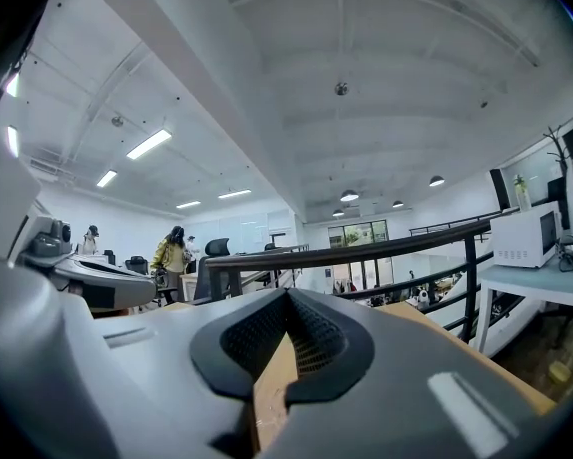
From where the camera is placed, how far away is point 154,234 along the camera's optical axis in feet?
17.675

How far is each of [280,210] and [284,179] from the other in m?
3.067

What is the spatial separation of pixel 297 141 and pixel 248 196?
3.329m

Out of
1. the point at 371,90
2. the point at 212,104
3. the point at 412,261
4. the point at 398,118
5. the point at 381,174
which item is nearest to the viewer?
the point at 212,104

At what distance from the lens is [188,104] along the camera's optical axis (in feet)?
6.786

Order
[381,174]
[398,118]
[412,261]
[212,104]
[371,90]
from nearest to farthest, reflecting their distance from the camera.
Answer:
[212,104] → [371,90] → [398,118] → [381,174] → [412,261]

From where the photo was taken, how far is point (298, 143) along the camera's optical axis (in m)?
3.777

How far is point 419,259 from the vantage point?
6.500 metres

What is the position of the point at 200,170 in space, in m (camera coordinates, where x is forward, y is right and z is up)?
(4.507, -2.922, 1.957)

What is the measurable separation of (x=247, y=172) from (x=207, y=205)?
274.6cm

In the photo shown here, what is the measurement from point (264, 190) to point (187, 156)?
125.66 inches

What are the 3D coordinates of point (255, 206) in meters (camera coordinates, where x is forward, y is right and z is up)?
(6.159, -1.291, 0.948)

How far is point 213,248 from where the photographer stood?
1.496 m

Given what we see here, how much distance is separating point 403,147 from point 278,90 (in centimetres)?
439.7

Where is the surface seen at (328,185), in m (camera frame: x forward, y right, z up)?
(6.628, 1.937, 2.018)

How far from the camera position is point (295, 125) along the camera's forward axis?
10.162ft

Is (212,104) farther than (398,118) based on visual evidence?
No

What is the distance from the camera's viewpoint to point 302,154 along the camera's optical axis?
430.9 cm

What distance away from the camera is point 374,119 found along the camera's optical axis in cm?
282.3

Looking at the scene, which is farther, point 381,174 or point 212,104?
point 381,174

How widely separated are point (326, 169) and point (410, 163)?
11.830ft

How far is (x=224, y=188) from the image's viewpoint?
6.024 m

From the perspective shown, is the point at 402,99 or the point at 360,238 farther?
the point at 360,238
